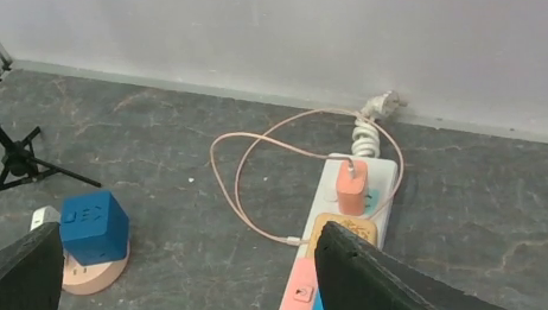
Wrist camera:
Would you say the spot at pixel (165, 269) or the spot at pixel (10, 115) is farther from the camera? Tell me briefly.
The more distant is the spot at pixel (10, 115).

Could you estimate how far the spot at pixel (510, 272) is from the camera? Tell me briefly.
Roughly 53.1 centimeters from the viewpoint.

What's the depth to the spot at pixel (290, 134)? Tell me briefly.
Its depth is about 68.6 centimeters.

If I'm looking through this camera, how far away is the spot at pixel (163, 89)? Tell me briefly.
Its depth is about 78.8 centimeters.

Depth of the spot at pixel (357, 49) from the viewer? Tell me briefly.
Estimated at 64.1 centimeters.

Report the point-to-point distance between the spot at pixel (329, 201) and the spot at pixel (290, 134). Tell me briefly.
It's about 14.2 centimeters.

